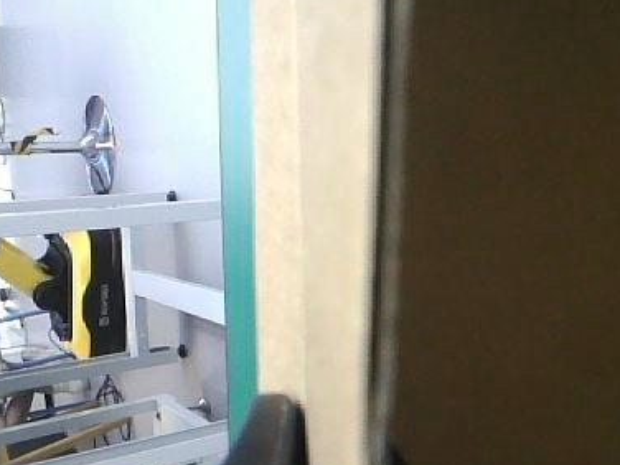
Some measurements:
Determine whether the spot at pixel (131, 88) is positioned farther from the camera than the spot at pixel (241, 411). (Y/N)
Y
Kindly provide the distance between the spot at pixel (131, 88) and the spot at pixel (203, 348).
around 95 cm
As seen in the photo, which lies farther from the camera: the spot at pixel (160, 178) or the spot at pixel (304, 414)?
the spot at pixel (160, 178)
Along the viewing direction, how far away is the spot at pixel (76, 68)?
around 317 cm
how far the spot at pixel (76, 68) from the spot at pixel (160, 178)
around 84 cm
